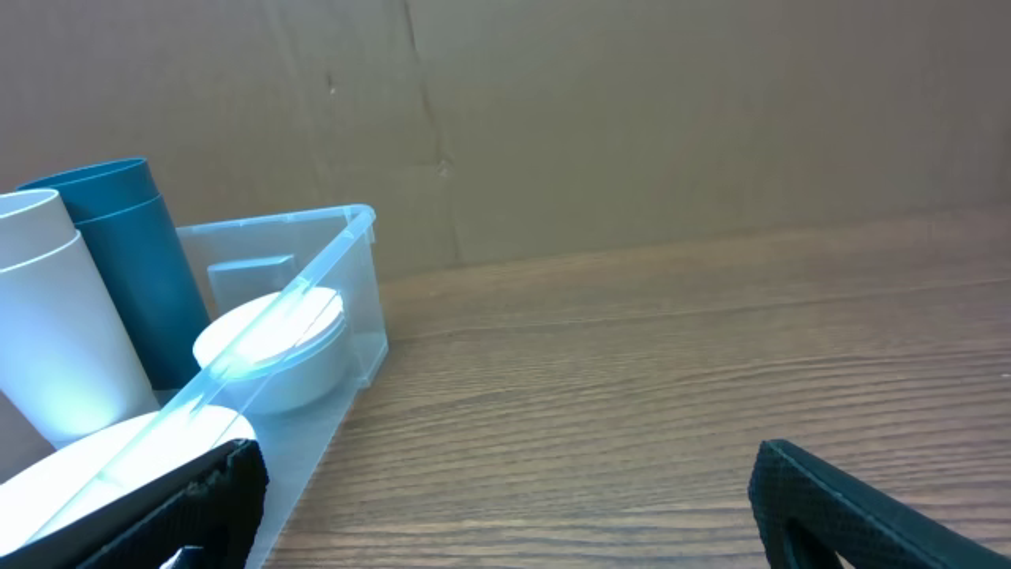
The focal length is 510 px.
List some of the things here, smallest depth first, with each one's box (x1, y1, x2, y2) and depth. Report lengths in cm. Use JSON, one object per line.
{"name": "white cup", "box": [0, 209, 156, 447], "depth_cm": 35.9}
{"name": "teal blue cup", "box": [17, 158, 209, 390], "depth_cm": 40.6}
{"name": "clear plastic bin", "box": [33, 205, 387, 567], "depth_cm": 49.2}

